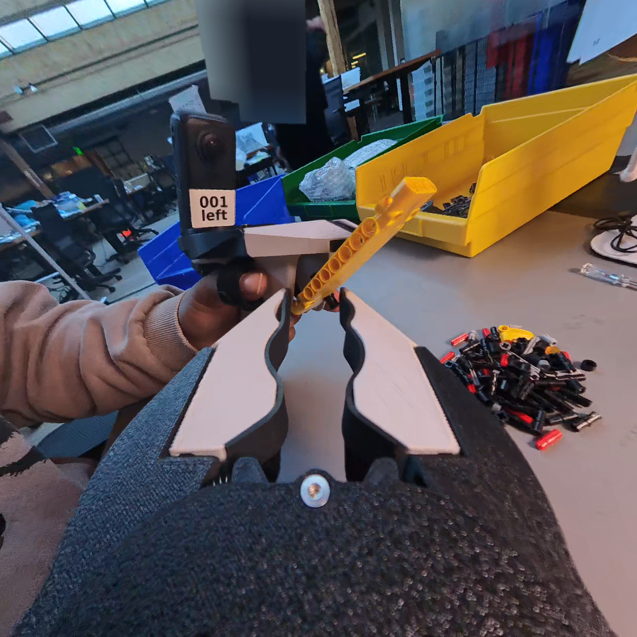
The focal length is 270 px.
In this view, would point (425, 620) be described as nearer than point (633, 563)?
Yes

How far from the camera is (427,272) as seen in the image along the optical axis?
1.059 feet

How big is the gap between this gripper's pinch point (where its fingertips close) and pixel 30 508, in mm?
241

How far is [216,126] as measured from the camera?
196mm

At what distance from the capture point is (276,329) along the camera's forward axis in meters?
0.102

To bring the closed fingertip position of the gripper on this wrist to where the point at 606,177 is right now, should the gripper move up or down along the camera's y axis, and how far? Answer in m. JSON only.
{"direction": "up", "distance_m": 0.173}

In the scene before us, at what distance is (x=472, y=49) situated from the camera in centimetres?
389.6

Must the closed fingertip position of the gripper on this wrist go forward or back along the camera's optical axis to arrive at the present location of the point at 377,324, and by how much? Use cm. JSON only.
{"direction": "back", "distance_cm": 4.7}

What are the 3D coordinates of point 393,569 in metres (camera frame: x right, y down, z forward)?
(0.012, 0.040, 0.042)

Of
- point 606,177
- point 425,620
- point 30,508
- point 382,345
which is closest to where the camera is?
point 425,620

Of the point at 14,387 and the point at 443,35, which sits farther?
the point at 443,35

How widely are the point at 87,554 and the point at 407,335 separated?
0.245 m

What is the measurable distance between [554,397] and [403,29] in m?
6.700

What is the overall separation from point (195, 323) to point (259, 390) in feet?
0.580

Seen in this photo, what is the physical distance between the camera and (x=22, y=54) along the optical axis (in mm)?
4540

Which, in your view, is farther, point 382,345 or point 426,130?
point 426,130

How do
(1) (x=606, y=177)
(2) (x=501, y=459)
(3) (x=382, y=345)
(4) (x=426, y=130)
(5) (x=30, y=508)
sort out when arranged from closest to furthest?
1. (2) (x=501, y=459)
2. (3) (x=382, y=345)
3. (5) (x=30, y=508)
4. (1) (x=606, y=177)
5. (4) (x=426, y=130)

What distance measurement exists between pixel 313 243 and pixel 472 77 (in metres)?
5.899

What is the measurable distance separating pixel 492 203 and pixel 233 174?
25.9cm

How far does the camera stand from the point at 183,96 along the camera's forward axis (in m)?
1.756

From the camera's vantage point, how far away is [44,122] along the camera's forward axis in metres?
4.929

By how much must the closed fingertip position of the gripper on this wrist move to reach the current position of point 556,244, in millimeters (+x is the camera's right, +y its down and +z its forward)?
(256, -65, 135)

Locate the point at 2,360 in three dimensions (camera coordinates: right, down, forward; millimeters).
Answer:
(-293, 39, 248)

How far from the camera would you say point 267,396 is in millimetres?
76

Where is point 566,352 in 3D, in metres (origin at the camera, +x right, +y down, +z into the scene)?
(0.180, 0.024, 0.194)

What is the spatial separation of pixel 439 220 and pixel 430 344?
15.5cm

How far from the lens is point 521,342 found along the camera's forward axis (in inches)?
7.90
